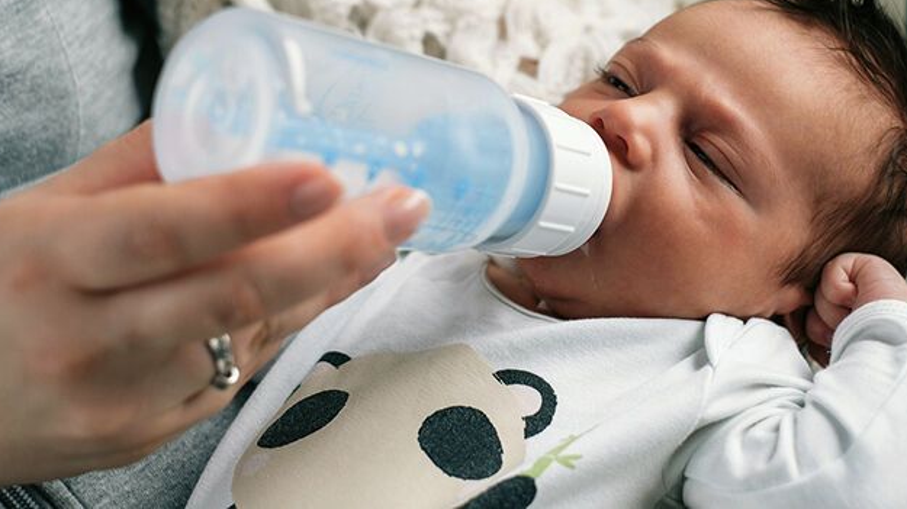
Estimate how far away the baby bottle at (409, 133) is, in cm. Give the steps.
Edge pixels: (157, 83), (608, 208)
Physical size ≈ 10.4 cm
Apparent size = √((608 − 157)² + (208 − 83)²) = 468 px
Focal length ≈ 1550 px
Distance = focal length × physical size ÷ apparent size = 1550 × 10.4 ÷ 468 = 34.4 cm
